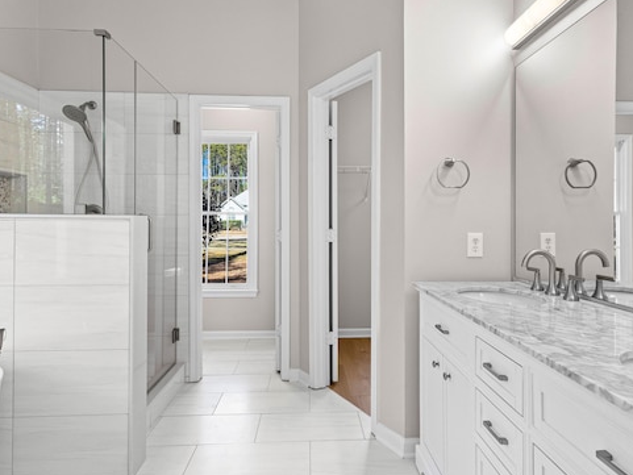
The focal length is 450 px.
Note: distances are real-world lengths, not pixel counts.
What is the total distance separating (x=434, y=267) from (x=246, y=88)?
2.05 meters

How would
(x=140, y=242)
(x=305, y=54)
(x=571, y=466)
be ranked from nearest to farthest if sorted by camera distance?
(x=571, y=466) → (x=140, y=242) → (x=305, y=54)

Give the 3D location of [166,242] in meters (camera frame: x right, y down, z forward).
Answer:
(-1.06, 0.04, 3.25)

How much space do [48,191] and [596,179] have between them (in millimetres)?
2462

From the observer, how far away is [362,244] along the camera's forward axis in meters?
4.76

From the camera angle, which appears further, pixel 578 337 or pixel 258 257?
pixel 258 257

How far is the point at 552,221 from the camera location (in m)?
2.04

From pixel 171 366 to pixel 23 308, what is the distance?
4.49 feet

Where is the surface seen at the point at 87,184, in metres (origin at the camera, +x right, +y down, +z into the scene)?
(-1.17, -0.27, 2.35)

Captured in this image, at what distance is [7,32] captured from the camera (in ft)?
7.75

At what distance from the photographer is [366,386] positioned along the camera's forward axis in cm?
341

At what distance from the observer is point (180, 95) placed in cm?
343

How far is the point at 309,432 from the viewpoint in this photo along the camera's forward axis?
265 centimetres

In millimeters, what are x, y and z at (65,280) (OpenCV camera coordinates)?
(-1168, 200, 2141)

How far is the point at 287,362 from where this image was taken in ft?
11.4

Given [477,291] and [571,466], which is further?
[477,291]

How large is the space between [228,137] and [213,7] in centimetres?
139

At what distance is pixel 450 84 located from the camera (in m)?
2.32

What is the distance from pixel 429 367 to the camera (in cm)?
209

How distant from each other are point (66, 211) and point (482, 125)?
216 centimetres

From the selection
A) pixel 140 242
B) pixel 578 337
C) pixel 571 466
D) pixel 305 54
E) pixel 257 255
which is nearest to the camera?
pixel 571 466

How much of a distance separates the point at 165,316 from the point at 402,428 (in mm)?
1771

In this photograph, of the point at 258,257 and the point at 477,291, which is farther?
the point at 258,257
